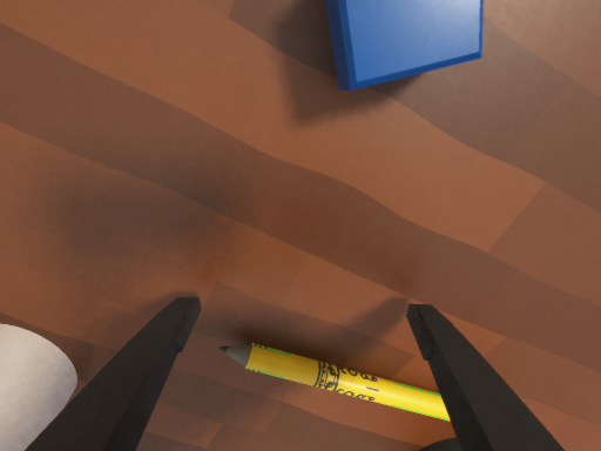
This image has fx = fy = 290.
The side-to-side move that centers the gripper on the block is 0.018 metres to the right.
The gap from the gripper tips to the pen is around 0.038 metres.
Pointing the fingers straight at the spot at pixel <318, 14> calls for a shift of 0.003 metres to the right and 0.085 metres up.
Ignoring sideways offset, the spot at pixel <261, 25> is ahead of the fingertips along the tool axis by 0.010 metres.
